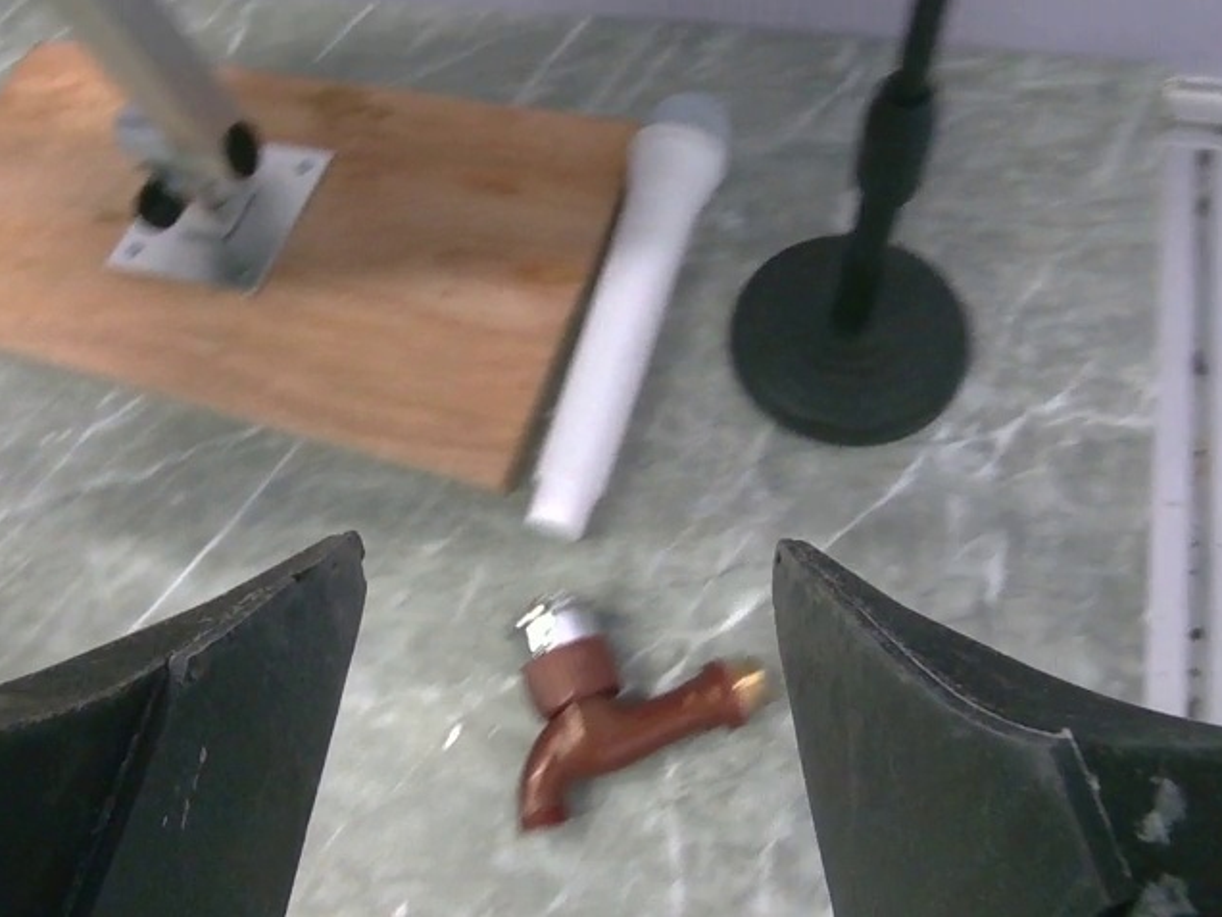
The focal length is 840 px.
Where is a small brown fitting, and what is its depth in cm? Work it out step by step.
Pixel: (606, 729)
Edges: (542, 713), (752, 713)
Apparent span = 752 - 542 = 210 px
True span ≈ 8.0 cm
Distance = focal length × true span / apparent span = 840 × 8.0 / 210 = 32.0 cm
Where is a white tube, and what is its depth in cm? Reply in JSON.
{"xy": [679, 147], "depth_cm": 40.6}
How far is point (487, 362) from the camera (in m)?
0.406
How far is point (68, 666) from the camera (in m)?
0.086
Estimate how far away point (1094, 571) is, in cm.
33.9
